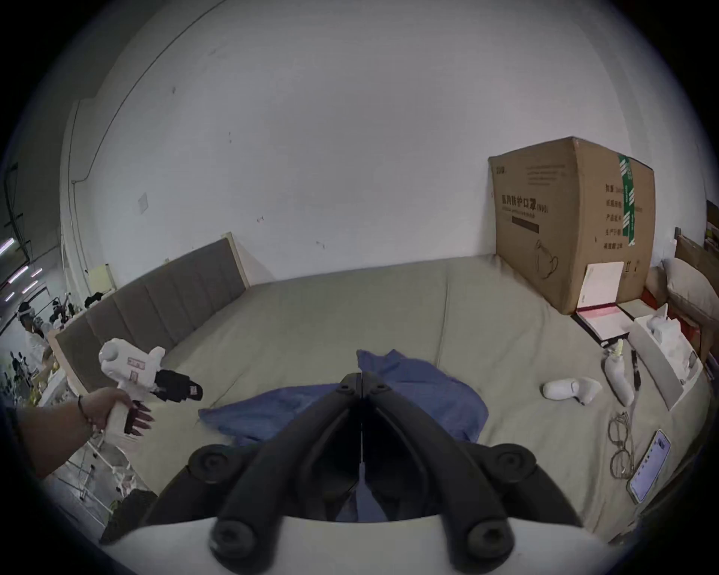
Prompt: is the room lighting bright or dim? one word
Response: dim

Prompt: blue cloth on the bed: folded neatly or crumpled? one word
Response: crumpled

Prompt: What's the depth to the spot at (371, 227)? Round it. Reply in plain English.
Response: About 1.04 m from the camera.

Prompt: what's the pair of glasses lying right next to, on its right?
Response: a phone

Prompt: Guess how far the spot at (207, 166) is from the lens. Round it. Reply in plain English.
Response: That's 1.01 m.

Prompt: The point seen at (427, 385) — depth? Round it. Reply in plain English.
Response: Roughly 0.36 m.

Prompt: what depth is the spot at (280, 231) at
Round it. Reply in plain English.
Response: Roughly 1.13 m.

